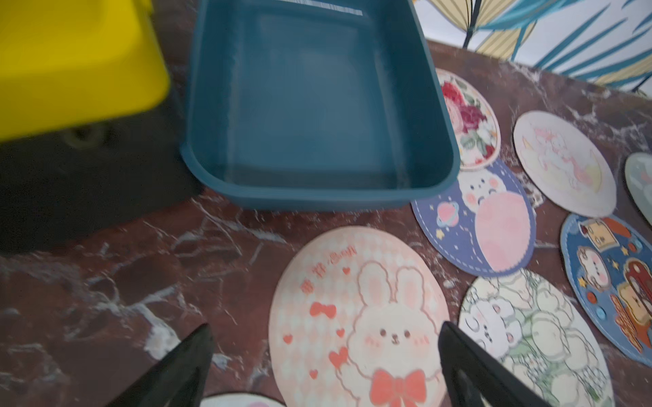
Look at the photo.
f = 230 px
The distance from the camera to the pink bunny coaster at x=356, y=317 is nine inches.
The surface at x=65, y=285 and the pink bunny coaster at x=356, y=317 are ten inches apart.
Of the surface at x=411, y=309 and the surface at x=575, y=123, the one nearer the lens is the surface at x=411, y=309.
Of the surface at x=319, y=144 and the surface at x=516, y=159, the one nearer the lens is the surface at x=319, y=144.
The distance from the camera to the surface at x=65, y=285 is seven inches.
